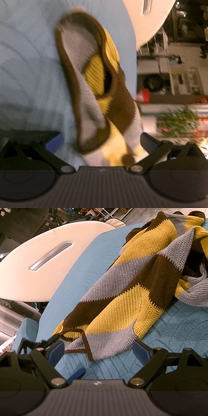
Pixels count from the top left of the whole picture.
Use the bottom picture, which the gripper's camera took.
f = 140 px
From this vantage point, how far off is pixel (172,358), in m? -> It's 0.082 m away.
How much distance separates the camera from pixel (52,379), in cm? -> Around 5.7 cm.
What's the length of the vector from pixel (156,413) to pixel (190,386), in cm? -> My estimate is 2.4 cm.
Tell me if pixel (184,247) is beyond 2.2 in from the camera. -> yes
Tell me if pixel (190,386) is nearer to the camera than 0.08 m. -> yes
